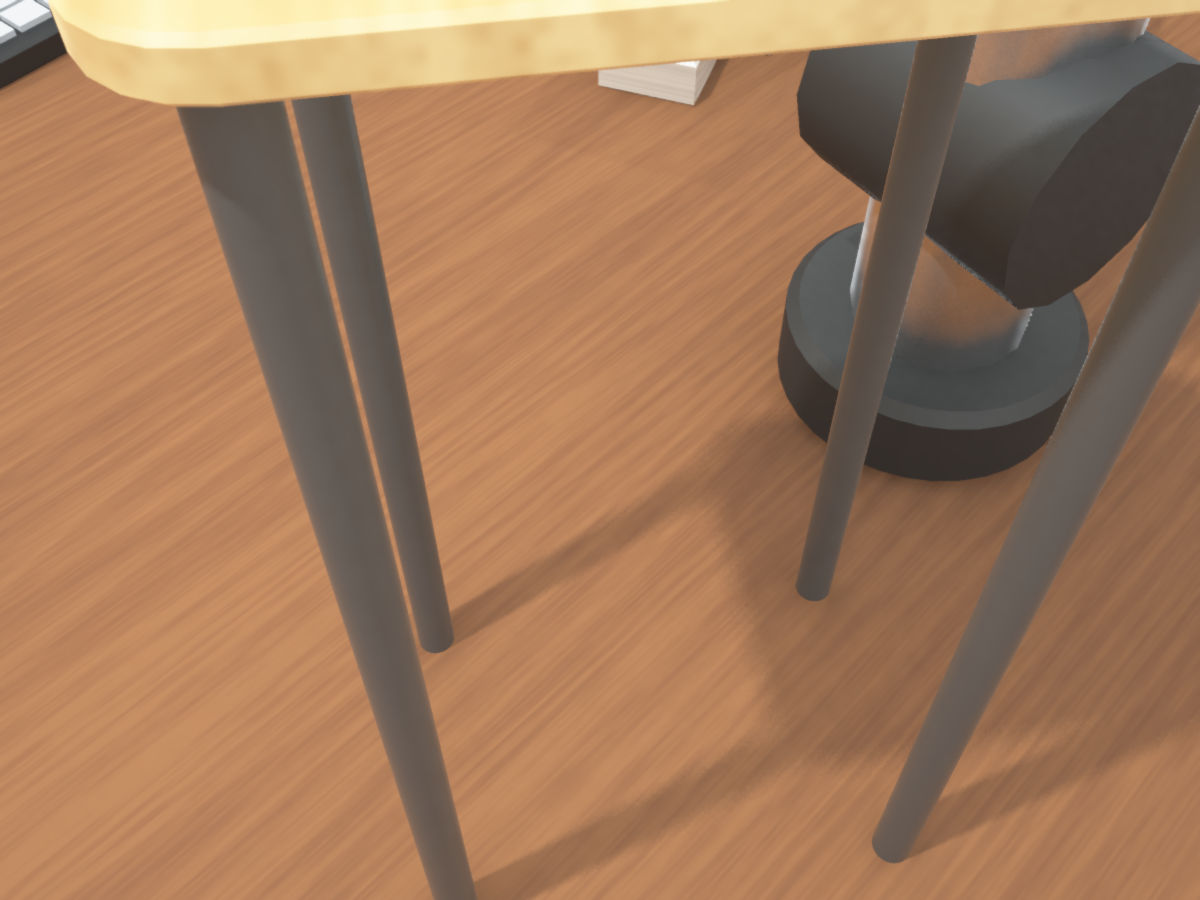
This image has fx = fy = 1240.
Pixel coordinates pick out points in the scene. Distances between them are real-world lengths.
The distance separating pixel (673,622) and pixel (1063,544) is roughly 7.1 inches.
The depth of pixel (1106,232) is 13.9 inches.
From the lens, pixel (1063,544) is about 8.5 inches away.
From where the picture was taken, pixel (673,622) is about 15.1 inches away.
